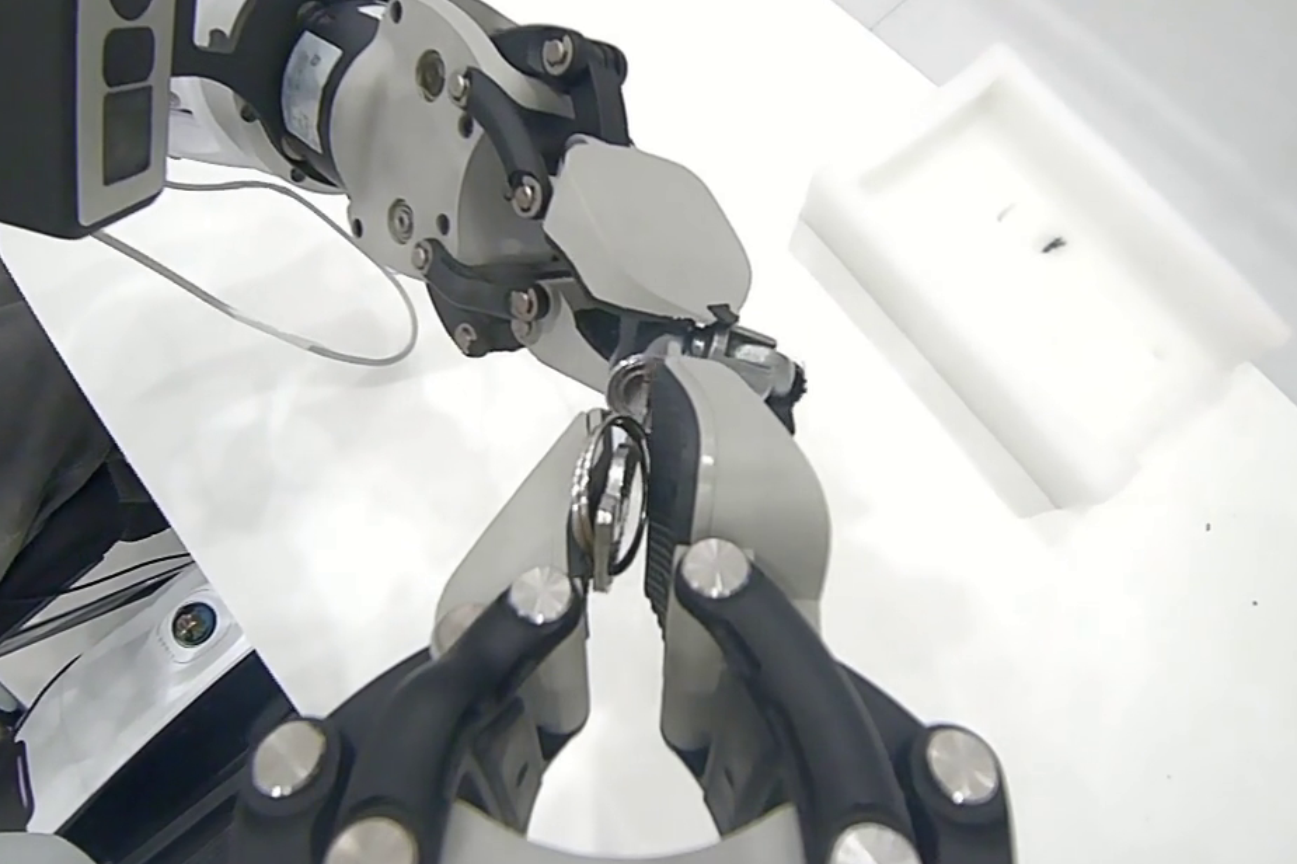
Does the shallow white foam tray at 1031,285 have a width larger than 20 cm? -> Yes
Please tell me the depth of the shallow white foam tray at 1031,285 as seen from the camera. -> 426 mm
